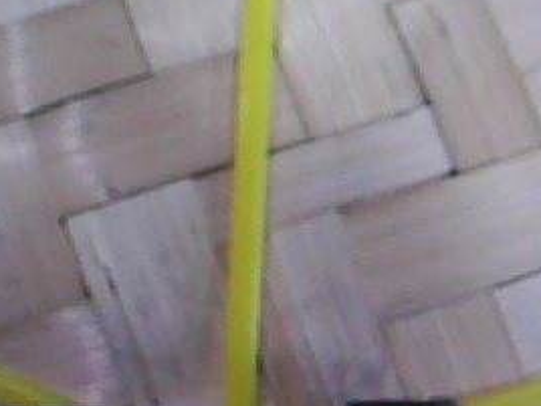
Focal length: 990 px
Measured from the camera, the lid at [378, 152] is 13.1 centimeters away.
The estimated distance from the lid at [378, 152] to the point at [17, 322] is 5.2 centimeters.
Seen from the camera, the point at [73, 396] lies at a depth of 12.6 centimeters.
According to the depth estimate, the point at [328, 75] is 13.1 centimeters from the camera.
